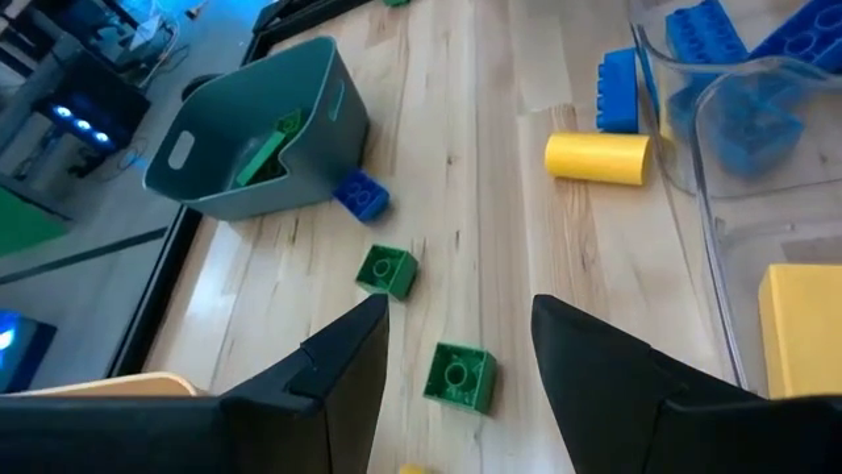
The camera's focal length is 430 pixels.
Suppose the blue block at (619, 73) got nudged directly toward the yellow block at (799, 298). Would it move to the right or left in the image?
right
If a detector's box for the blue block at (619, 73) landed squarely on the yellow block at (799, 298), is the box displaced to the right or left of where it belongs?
right
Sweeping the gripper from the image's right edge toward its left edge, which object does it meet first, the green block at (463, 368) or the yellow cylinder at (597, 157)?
the yellow cylinder
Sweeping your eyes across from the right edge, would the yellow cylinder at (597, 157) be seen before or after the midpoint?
before
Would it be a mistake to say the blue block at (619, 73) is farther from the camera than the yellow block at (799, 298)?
no
